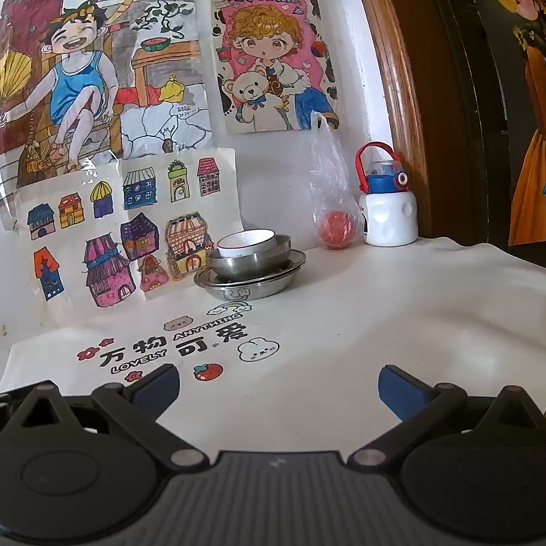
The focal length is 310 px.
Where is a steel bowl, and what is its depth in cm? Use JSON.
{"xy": [250, 263], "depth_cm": 42.0}
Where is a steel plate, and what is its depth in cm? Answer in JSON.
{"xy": [252, 286], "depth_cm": 39.0}
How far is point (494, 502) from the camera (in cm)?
3.5
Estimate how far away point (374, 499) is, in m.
0.04
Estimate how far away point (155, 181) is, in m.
0.45
